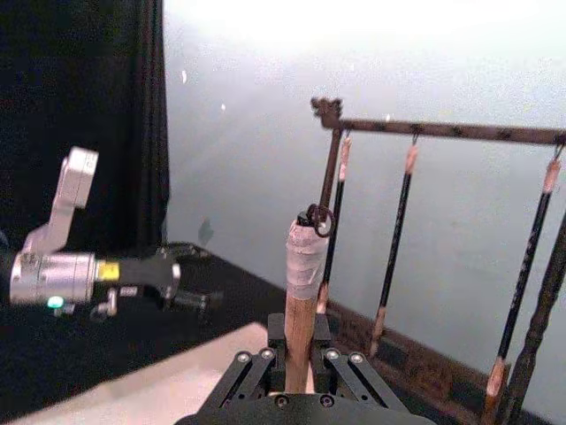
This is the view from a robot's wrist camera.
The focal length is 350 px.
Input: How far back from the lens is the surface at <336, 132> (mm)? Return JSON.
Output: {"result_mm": 437}
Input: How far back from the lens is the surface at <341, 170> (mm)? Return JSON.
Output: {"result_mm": 423}
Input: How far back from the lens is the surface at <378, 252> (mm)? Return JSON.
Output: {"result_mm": 587}
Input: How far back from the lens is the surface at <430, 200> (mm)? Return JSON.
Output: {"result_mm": 521}
